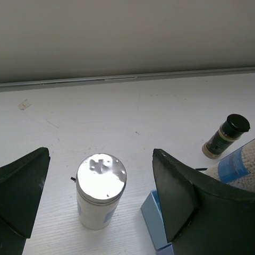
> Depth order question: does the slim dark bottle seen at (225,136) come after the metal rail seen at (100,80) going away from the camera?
No.
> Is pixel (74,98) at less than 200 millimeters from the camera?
No.
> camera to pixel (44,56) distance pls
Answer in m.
About 0.506 meters.
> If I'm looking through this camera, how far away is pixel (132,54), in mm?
About 583 millimeters.
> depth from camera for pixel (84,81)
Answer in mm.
About 555 millimeters.
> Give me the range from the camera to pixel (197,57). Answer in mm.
About 663 millimeters.
